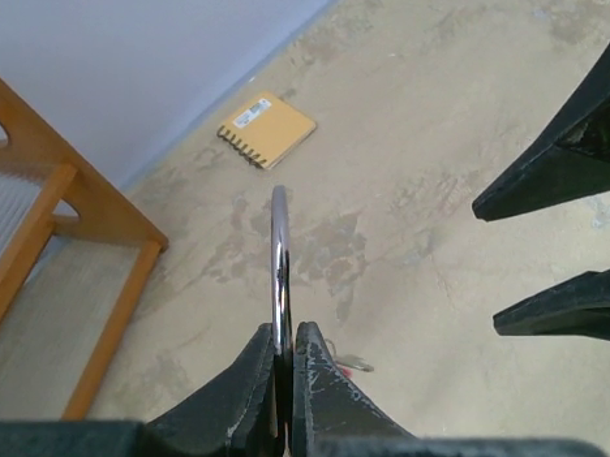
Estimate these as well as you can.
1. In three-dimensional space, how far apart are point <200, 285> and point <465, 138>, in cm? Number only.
31.5
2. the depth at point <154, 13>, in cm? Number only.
59.6
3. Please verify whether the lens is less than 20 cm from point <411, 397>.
No
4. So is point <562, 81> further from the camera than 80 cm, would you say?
No
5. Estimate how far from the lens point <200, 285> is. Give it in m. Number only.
0.529
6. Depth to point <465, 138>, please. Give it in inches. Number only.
20.6
